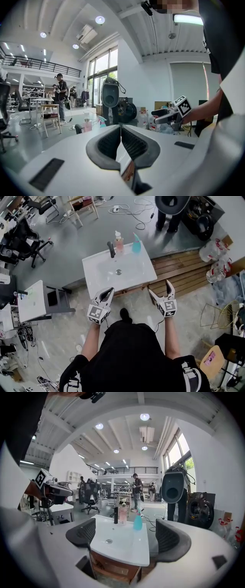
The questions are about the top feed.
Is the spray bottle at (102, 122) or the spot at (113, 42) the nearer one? the spray bottle at (102, 122)
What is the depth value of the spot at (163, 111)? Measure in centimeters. approx. 28.7 centimeters
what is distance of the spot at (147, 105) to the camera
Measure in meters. approx. 2.516 meters
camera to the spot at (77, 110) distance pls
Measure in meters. approx. 3.384 meters
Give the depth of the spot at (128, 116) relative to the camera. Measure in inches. approx. 74.3 inches
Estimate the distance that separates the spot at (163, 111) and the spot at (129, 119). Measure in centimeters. approx. 187.1 centimeters
